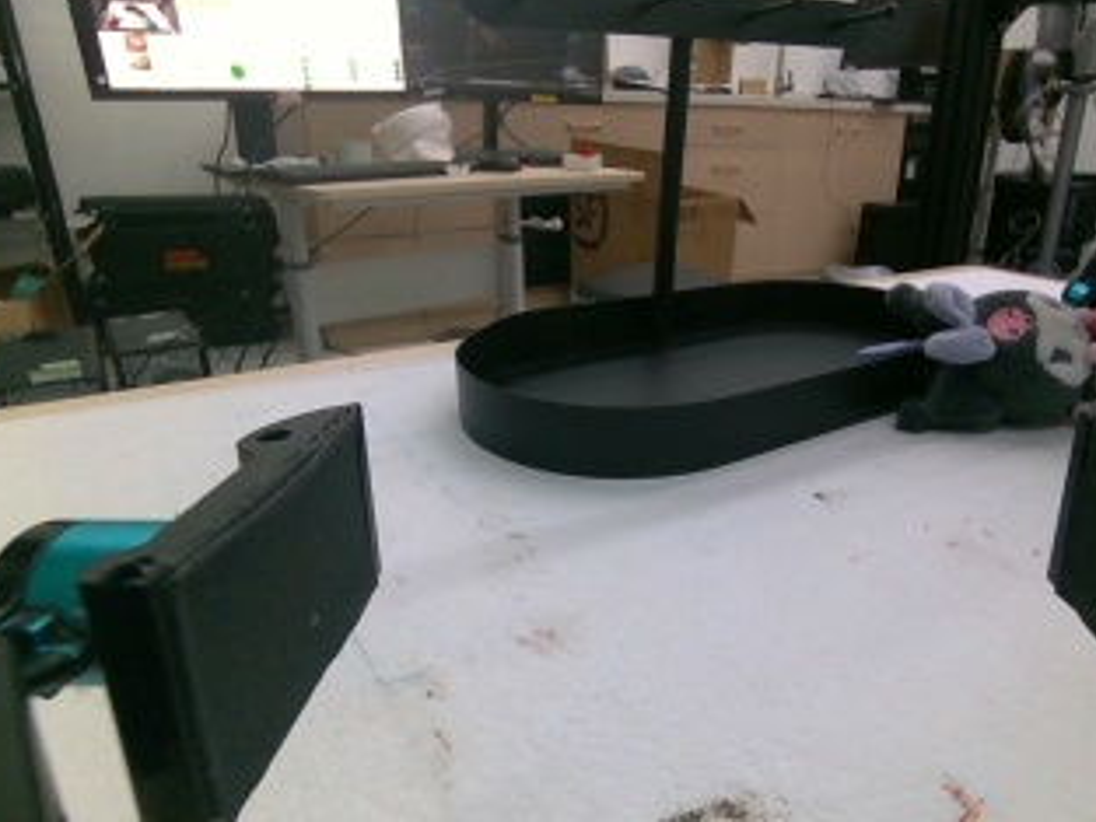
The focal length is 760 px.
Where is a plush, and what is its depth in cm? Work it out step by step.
Pixel: (1031, 355)
Edge pixels: (1013, 290), (1019, 423)
Size in pixels = √((1019 − 1013)² + (423 − 290)²) = 133 px
True size ≈ 6.2 cm
Depth = focal length × true size / size in pixels = 760 × 6.2 / 133 = 35.4 cm
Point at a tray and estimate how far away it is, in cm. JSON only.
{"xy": [702, 411], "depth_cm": 29.9}
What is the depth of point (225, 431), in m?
0.336
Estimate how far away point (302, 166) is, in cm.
151.9
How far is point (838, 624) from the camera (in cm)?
21.8
